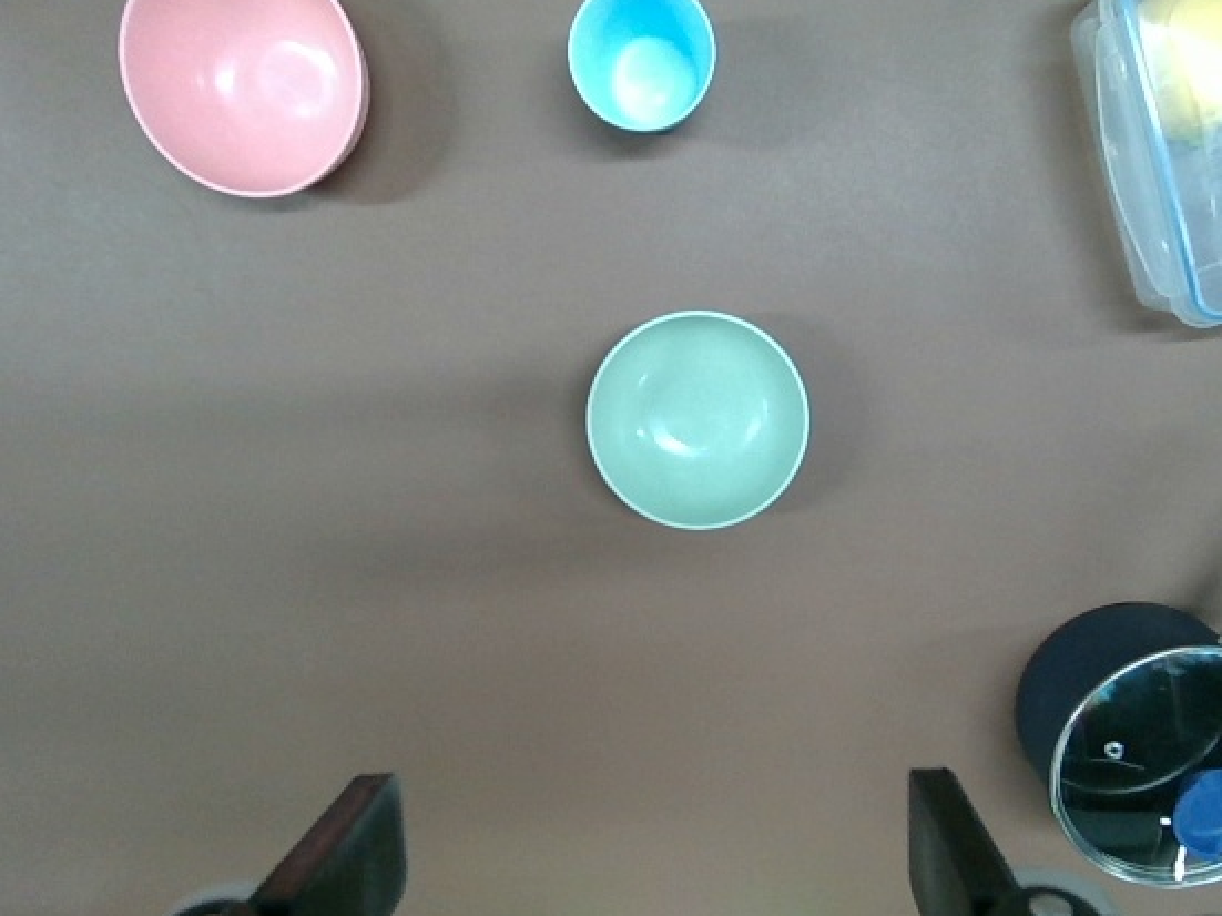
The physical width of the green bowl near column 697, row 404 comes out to 137 mm.
